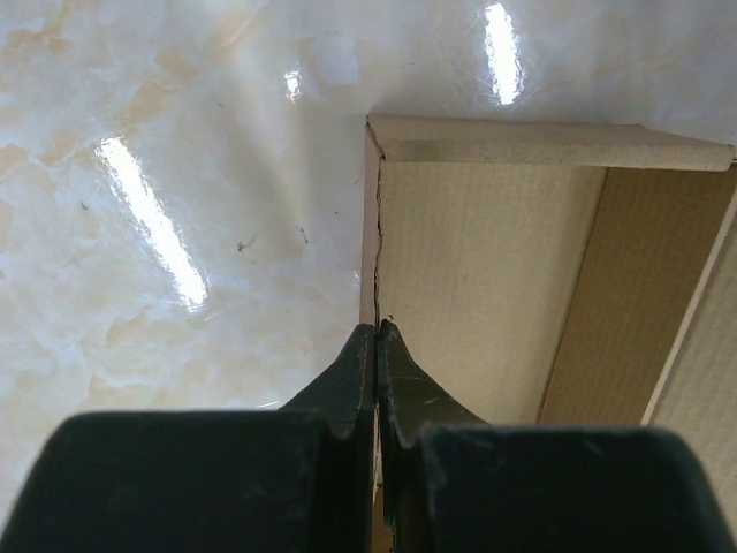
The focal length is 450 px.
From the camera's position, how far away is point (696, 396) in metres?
0.143

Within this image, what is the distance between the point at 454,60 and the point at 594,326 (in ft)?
0.369

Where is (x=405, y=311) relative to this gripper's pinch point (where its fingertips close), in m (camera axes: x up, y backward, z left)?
(0.005, -0.033, -0.012)

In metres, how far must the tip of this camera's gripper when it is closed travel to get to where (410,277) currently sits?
0.035

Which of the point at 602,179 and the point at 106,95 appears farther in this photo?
the point at 602,179

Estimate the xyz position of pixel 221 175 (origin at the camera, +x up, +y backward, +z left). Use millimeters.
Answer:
(35, -154, 53)

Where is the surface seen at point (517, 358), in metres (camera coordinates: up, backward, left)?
(-0.036, -0.200, -0.064)

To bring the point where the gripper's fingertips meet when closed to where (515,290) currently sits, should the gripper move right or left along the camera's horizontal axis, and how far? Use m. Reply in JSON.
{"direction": "right", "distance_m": 0.057}

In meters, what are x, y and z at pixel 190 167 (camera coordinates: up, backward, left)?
(0.037, -0.152, 0.062)

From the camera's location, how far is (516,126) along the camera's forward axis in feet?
0.476

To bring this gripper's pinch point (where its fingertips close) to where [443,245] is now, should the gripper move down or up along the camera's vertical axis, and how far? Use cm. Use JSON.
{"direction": "up", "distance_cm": 3.1}

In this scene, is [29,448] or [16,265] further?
[29,448]

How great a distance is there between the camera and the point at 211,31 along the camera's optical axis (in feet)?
0.443

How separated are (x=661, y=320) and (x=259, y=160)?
5.61 inches

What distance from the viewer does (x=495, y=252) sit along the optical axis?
0.574 ft

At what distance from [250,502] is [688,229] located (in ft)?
0.481

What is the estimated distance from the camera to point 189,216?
159mm

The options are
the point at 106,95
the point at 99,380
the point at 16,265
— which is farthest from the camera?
the point at 99,380

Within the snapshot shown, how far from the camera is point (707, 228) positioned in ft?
0.411

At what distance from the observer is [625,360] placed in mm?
160

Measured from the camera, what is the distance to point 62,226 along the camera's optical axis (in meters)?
0.157

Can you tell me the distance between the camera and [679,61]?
0.494 feet

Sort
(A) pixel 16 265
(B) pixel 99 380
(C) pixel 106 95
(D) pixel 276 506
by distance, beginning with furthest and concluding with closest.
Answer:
(B) pixel 99 380, (A) pixel 16 265, (C) pixel 106 95, (D) pixel 276 506

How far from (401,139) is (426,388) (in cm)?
5.8

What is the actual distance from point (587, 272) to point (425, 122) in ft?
0.300

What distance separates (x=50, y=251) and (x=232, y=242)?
65 mm
